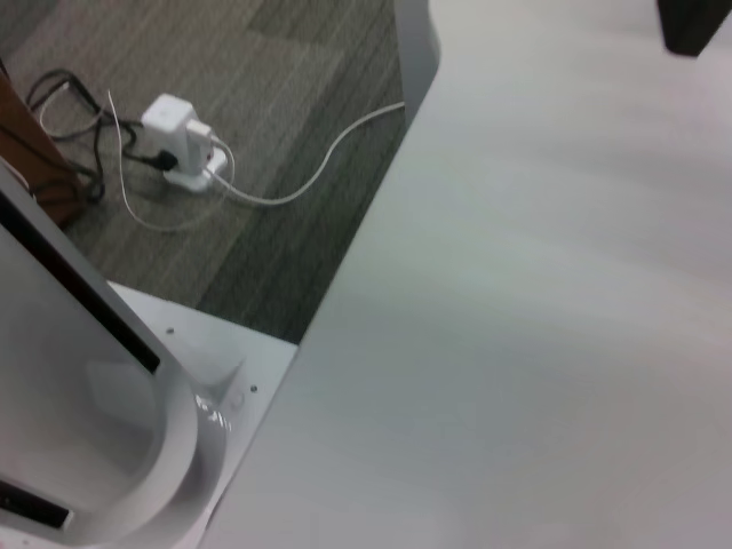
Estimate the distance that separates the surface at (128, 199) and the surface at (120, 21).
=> Between the surface at (128, 199) and the surface at (120, 21), the distance is 0.54 m.
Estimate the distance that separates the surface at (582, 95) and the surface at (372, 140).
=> Between the surface at (582, 95) and the surface at (372, 140), the distance is 1.08 m.
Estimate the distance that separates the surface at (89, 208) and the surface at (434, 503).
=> Between the surface at (89, 208) and the surface at (434, 503), the distance is 1.29 m.
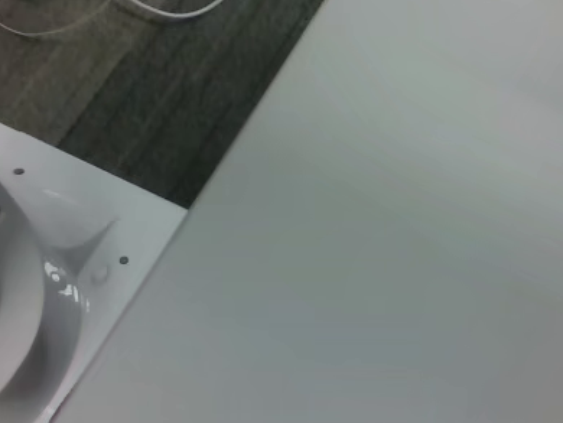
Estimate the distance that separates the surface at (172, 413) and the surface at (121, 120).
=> Between the surface at (172, 413) and the surface at (121, 120), the distance is 1.01 m.
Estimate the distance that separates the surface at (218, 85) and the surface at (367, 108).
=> Between the surface at (218, 85) and the surface at (367, 108), the distance is 0.98 m.
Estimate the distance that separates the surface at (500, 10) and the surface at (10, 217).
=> Between the surface at (500, 10) and the surface at (10, 217), the distance is 0.46 m.
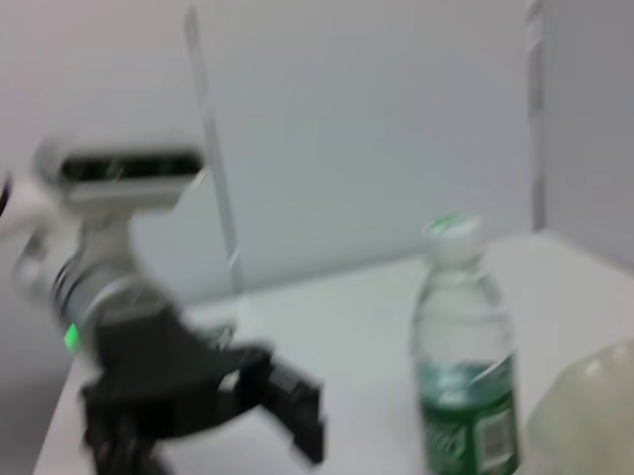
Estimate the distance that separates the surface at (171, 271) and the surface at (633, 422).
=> Between the surface at (171, 271) and the surface at (633, 422), the distance is 0.55 m.
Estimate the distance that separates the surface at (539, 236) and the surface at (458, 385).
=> Between the surface at (539, 236) and the surface at (458, 385), the distance is 0.52 m.
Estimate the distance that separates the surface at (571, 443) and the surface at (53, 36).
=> Between the surface at (571, 443) and the surface at (53, 36), the distance is 0.63 m.
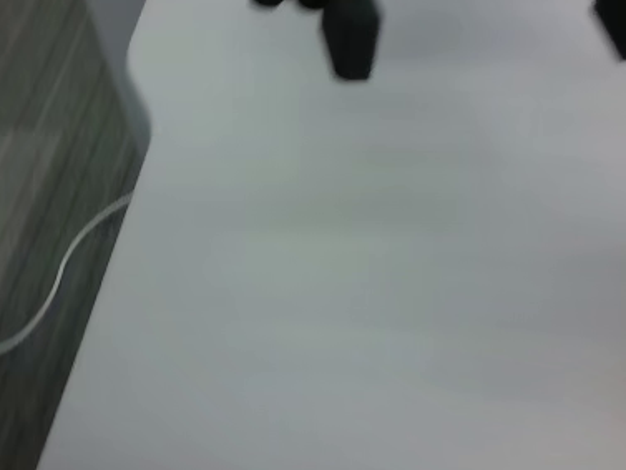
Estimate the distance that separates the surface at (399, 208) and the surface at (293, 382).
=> Between the surface at (399, 208) and the surface at (293, 382), the distance is 0.08 m.
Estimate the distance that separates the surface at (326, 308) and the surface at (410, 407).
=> Between the surface at (326, 308) and the surface at (410, 407), the distance is 0.05 m.
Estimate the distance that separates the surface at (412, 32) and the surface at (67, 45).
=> Between the surface at (412, 32) and the surface at (67, 45), the distance is 1.39 m.
